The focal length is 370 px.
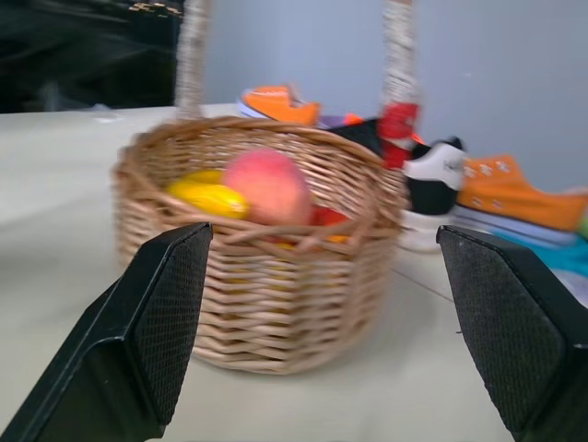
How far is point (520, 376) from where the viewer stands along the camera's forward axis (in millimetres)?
67

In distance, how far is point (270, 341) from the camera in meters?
0.20

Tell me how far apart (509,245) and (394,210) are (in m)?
0.13

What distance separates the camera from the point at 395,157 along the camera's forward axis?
0.20 meters

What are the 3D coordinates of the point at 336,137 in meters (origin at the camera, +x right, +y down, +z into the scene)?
(0.037, -0.072, 0.313)

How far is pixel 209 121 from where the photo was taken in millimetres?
313

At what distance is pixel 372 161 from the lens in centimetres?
28.3

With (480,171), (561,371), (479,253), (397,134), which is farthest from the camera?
(480,171)

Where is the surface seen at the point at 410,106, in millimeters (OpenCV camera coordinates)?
(61, -59, 189)

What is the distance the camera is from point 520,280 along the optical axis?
0.220 feet

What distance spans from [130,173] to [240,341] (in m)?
0.11

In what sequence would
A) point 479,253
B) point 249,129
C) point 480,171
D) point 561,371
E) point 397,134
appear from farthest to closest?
point 480,171, point 249,129, point 397,134, point 479,253, point 561,371

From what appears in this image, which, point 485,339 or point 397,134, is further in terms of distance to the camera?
point 397,134

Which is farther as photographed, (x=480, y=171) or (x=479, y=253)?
(x=480, y=171)

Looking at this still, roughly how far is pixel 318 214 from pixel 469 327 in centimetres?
21.4

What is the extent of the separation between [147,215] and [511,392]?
0.17 m

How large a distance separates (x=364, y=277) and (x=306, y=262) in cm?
4.7

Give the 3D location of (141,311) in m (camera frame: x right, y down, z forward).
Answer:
(-0.025, 0.015, 0.060)

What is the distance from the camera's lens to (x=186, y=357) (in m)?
0.08

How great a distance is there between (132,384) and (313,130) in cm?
28.7

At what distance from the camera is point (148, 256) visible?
0.07 metres

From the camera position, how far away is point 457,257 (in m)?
0.09
